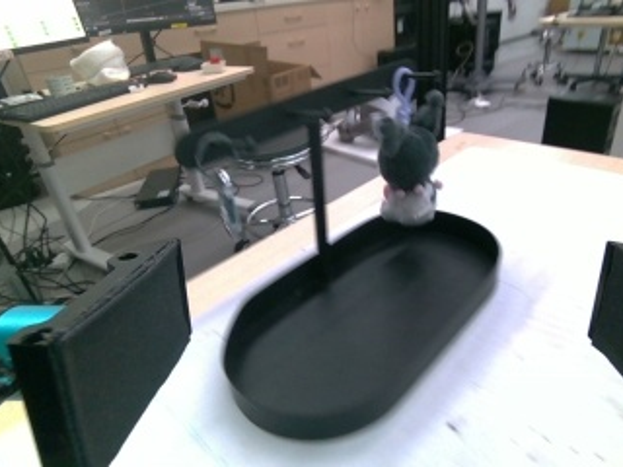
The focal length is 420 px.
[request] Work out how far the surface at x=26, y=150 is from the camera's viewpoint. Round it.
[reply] 7ft
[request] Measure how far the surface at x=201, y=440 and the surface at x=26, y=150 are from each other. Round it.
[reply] 8ft
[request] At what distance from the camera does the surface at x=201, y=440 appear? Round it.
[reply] 1ft
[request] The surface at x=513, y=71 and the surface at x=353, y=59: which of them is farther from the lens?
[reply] the surface at x=513, y=71
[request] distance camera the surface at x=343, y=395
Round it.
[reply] 1ft
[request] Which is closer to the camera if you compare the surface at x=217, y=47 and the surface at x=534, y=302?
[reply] the surface at x=534, y=302
